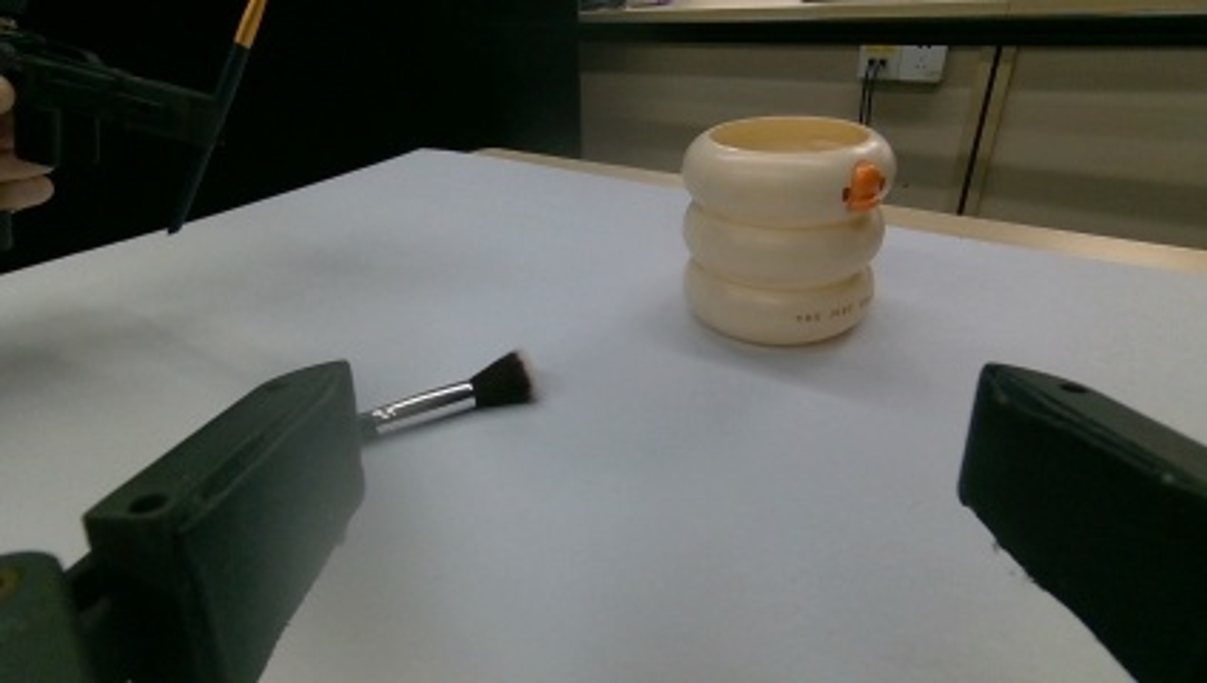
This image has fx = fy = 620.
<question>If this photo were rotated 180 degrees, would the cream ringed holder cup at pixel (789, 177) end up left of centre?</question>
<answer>yes</answer>
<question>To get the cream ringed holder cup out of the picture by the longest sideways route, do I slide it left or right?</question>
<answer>left</answer>
